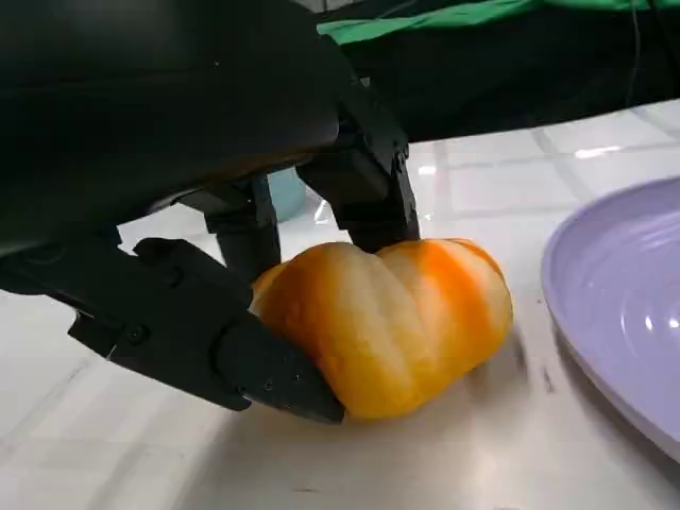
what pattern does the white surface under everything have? a grid of tile-like lines
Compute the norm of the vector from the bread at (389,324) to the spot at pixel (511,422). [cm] 5.9 centimetres.
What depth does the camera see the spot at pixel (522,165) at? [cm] 32.7 centimetres.
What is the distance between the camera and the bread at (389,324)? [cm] 11.8 centimetres.
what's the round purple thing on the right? a plate
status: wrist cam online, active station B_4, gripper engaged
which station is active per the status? The active station is B_4.
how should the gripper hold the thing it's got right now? gently, so it doesn't get squashed
